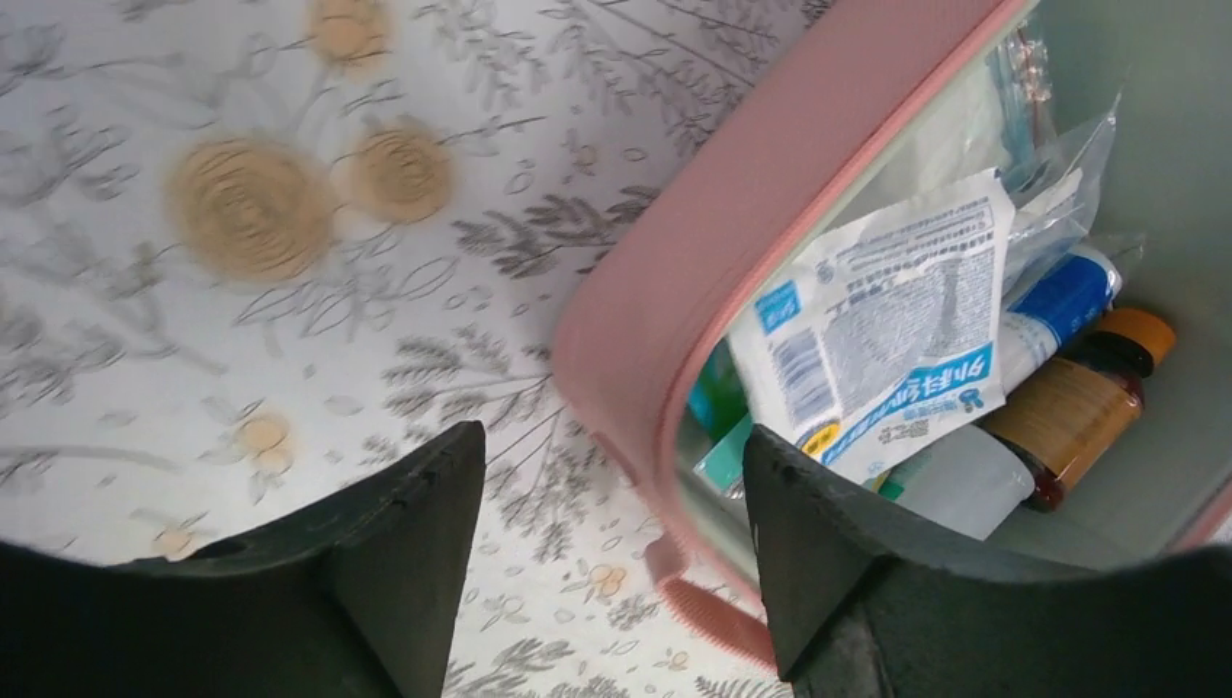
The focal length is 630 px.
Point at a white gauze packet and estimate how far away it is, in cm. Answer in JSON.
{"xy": [862, 338], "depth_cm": 19.3}
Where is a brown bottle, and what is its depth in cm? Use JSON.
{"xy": [1067, 413], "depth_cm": 27.7}
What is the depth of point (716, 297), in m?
0.14
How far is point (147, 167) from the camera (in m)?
0.16
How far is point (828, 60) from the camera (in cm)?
17.1
